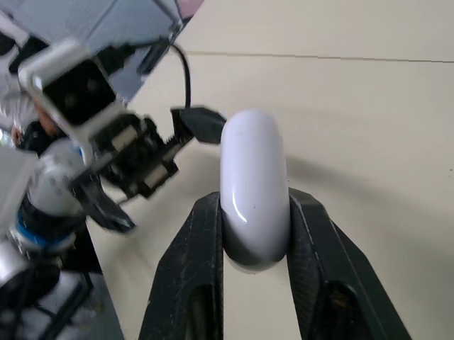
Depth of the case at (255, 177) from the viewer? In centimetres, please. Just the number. 8.1
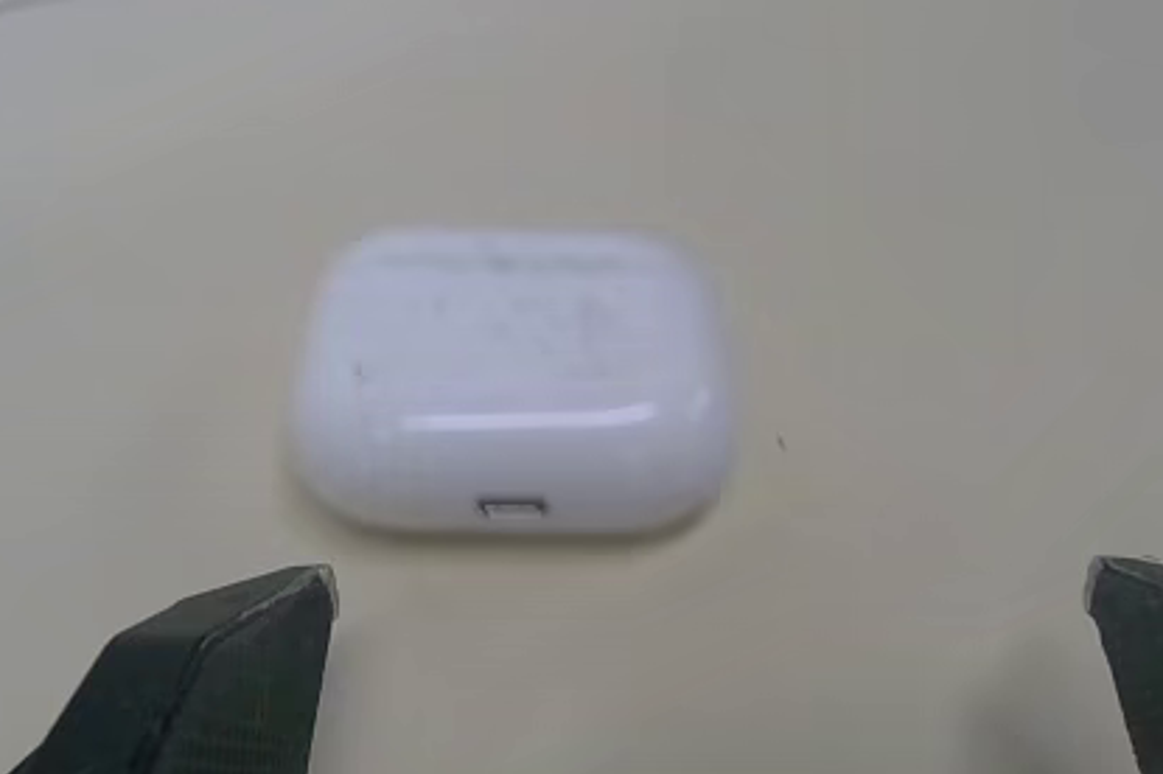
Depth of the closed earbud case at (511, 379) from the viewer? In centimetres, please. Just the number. 12.4
